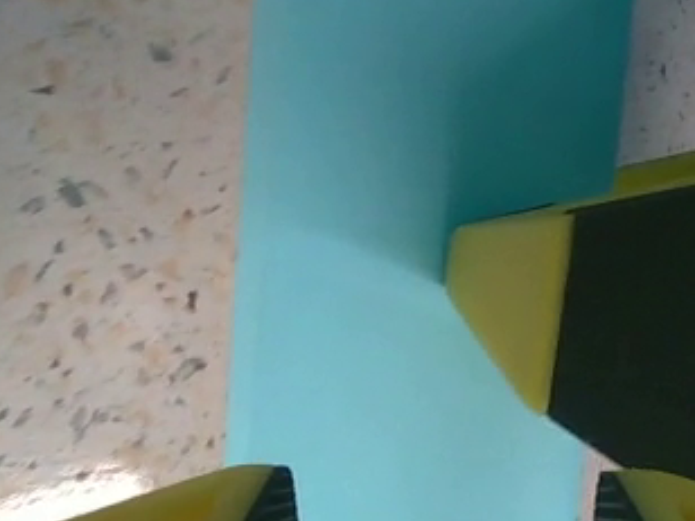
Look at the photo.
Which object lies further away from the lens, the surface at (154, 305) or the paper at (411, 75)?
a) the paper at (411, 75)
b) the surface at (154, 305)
a
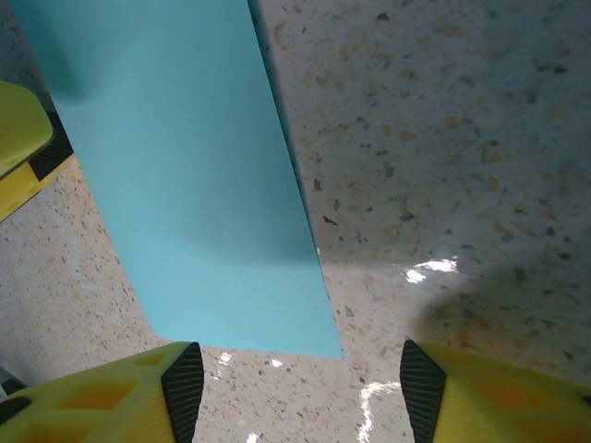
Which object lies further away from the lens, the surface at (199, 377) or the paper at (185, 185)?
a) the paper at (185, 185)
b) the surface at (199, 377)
a
